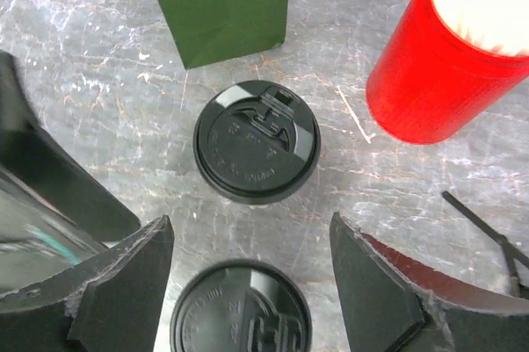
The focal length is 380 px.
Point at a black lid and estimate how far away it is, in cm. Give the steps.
Pixel: (242, 317)
Opposite edges: (170, 325), (310, 325)
Apparent size = 310 − 170 = 140 px
Actual size ≈ 8.7 cm
Distance from the camera = focal length × actual size / apparent size = 380 × 8.7 / 140 = 23.6 cm
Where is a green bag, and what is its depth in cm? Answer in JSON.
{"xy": [224, 5], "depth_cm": 32.7}
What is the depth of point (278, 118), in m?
0.26
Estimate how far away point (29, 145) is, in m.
0.20
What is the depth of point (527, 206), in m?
0.36
